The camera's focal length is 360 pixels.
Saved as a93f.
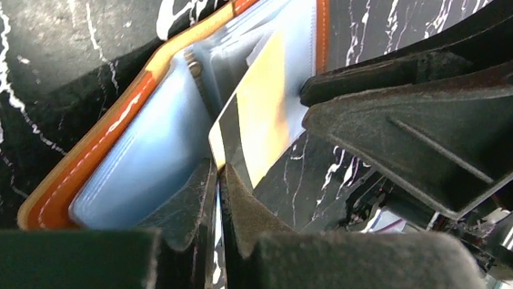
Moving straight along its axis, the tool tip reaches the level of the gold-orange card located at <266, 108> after 1.4 inches.
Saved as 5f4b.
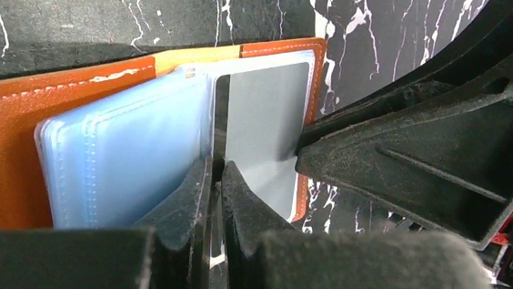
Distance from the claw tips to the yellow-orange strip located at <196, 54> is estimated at 1.9 inches.
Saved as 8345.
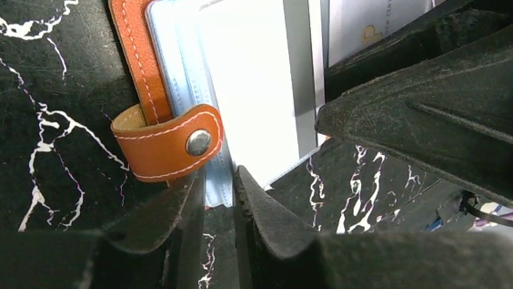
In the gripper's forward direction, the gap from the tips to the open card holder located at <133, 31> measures 0.5 inches.
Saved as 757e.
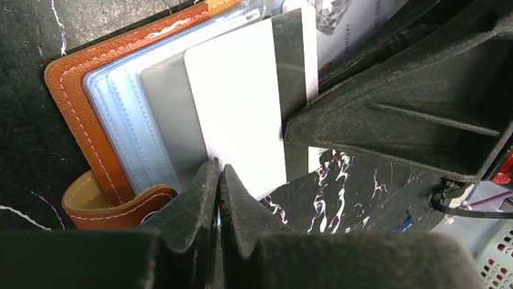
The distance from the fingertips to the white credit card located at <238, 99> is 1.3 inches.
